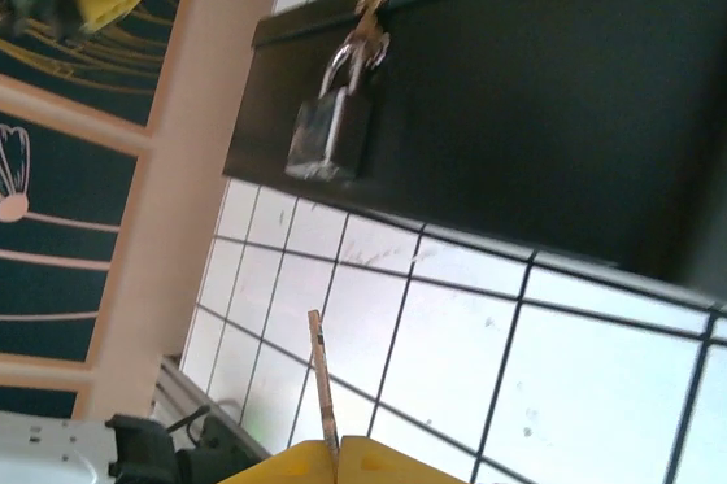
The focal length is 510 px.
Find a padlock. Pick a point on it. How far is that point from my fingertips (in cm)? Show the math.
Where the fingertips would meet: at (334, 469), depth: about 9.3 cm
Padlock: at (332, 122), depth: about 17.2 cm
Forward = object depth - fingertip depth = 17.2 - 9.3 = 7.9 cm
Right of the fingertips: about 0.1 cm
Down from the fingertips: about -8.7 cm
Straight-line distance = sqrt(forward^2 + right^2 + down^2) = sqrt(7.9^2 + 0.1^2 + (-8.7)^2) = 11.8 cm
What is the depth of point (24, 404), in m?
0.697
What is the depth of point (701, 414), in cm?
22.9
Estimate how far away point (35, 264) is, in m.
0.679
